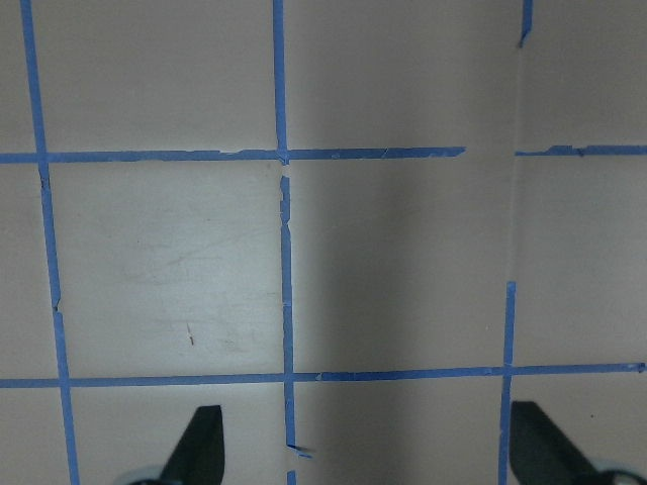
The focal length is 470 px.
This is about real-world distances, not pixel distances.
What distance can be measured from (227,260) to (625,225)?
0.426 m

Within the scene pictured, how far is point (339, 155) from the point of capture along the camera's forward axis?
48.1 centimetres

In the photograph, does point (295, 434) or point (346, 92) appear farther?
point (295, 434)

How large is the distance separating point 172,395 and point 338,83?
37.7 cm

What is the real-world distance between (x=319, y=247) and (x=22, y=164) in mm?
312

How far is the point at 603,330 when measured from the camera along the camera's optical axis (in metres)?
0.520

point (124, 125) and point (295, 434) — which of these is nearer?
point (124, 125)

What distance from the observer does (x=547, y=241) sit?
1.646ft

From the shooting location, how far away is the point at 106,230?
0.485m

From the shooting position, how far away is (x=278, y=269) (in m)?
0.497

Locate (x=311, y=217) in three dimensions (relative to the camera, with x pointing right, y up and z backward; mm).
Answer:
(-15, 28, -490)

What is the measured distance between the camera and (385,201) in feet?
1.606

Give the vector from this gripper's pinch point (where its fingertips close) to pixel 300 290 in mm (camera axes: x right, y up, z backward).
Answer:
(-40, 8, -341)

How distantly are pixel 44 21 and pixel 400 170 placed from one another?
378 millimetres

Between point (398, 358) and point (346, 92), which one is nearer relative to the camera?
point (346, 92)

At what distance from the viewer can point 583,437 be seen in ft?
1.767

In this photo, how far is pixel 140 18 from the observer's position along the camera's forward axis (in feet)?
1.490

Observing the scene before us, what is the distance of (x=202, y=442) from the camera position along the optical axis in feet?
0.404

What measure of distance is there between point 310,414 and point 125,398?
0.668 ft

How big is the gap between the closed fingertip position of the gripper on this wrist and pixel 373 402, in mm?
384

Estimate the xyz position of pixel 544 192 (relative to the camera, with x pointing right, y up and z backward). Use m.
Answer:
(0.230, 0.055, -0.494)

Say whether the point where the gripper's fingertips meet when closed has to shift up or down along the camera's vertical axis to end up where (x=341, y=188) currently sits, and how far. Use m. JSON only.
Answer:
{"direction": "up", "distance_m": 0.116}

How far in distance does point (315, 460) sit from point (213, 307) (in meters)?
0.210

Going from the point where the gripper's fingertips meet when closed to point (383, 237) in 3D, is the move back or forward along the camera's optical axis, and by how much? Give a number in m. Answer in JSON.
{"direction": "forward", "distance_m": 0.335}

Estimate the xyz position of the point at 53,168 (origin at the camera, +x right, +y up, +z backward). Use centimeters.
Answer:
(-27.6, 7.7, -47.3)
